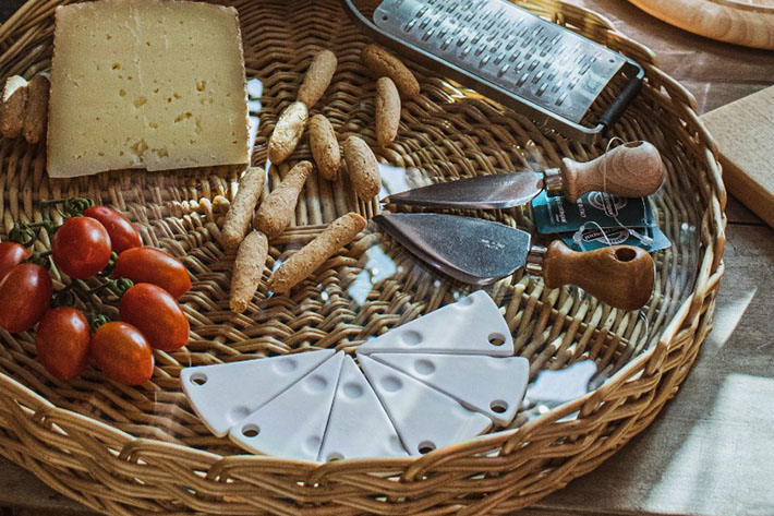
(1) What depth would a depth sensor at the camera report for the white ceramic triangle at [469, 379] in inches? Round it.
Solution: 24
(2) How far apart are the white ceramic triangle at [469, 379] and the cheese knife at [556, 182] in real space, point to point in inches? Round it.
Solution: 5
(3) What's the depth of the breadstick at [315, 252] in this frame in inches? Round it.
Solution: 26
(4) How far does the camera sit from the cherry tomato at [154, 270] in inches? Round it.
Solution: 25
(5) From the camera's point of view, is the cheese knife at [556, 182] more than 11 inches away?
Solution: yes
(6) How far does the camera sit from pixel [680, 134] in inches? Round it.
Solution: 28
